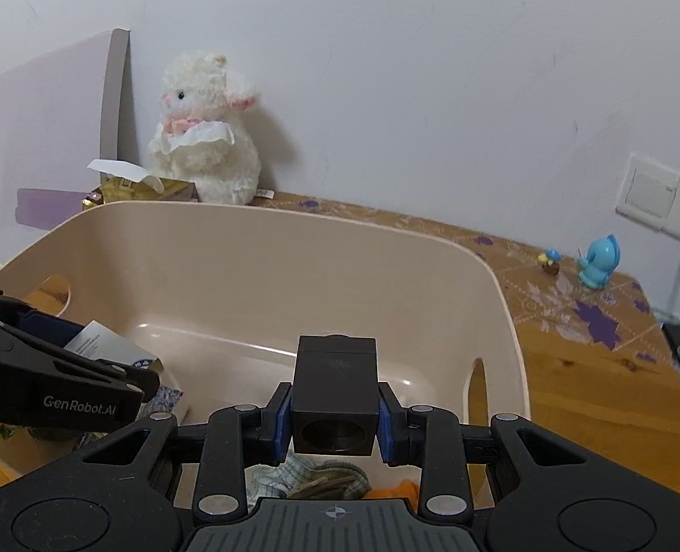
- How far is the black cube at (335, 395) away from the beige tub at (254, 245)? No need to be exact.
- approximately 0.16 metres
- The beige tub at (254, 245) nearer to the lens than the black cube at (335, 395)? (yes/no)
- no
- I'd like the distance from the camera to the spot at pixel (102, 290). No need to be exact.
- approximately 0.28 metres
